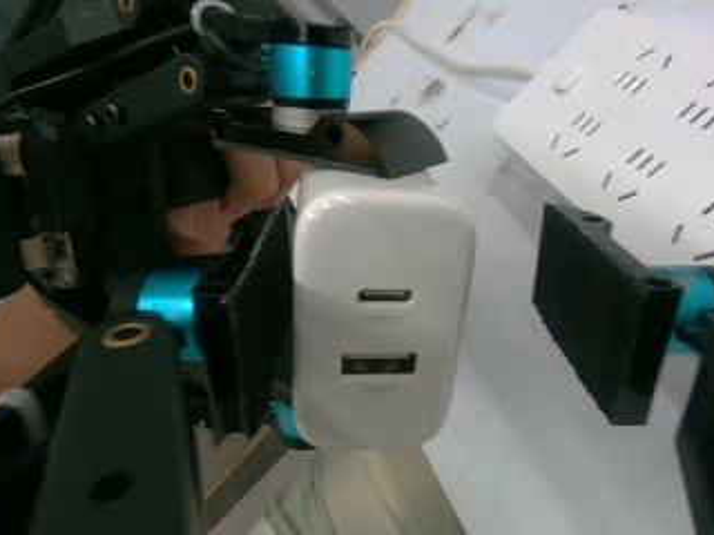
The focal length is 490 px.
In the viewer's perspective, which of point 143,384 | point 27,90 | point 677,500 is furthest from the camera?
point 677,500

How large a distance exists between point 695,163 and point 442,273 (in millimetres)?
157

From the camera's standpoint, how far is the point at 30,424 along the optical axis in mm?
70

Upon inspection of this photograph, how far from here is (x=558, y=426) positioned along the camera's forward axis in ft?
0.655

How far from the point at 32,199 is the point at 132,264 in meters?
0.029

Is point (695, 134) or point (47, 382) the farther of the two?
point (695, 134)

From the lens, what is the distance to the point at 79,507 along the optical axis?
48 mm

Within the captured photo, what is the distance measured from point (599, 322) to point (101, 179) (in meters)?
0.127

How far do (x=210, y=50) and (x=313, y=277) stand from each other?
0.057 m

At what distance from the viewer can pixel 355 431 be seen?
3.30 inches

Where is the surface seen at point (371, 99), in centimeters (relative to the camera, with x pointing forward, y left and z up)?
(49.1, -1.5, 17.1)

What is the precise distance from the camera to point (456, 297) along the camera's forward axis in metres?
0.075

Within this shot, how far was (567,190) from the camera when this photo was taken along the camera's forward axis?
215 millimetres

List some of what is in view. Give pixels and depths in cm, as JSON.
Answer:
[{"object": "power strip", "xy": [683, 123], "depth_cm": 18.5}]

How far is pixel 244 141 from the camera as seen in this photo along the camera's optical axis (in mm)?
90

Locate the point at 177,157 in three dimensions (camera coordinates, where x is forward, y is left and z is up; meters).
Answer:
(0.161, 0.059, 0.036)

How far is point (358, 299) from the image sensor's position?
7.5 cm

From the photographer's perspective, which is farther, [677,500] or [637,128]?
[637,128]
